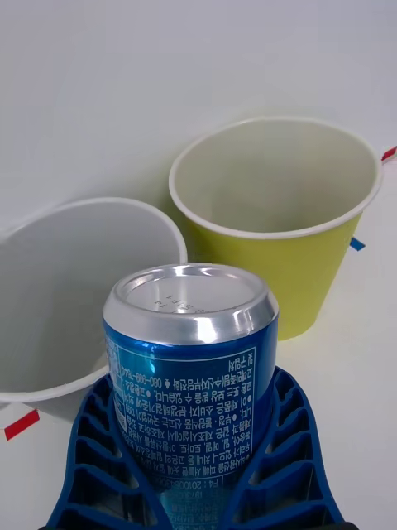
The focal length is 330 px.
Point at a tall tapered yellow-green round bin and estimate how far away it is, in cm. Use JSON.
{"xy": [285, 236], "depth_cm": 26.8}
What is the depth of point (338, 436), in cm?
36.8
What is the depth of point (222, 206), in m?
0.424
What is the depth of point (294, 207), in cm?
43.8
